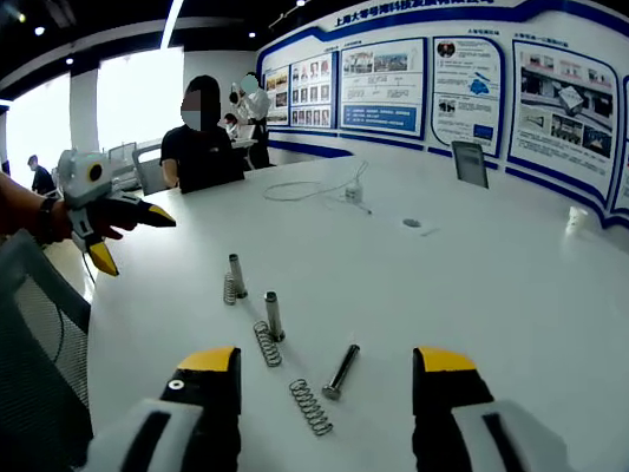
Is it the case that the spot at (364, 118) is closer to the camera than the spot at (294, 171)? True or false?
false
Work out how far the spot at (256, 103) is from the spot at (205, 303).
8.7ft
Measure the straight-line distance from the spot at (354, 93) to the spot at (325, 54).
2.7ft
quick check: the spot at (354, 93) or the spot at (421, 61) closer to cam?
the spot at (421, 61)
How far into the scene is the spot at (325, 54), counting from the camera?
8.6ft
